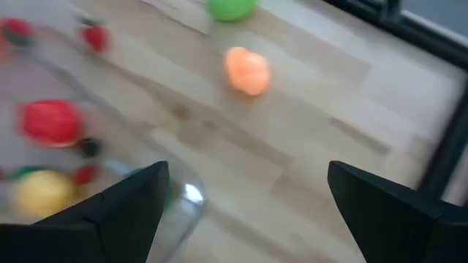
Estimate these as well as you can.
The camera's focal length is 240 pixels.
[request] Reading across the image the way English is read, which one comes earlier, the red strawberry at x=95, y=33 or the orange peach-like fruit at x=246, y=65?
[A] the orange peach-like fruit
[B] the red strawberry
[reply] B
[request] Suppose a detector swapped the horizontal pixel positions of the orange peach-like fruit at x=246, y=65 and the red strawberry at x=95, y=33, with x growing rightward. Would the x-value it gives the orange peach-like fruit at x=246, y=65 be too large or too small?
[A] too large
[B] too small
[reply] B
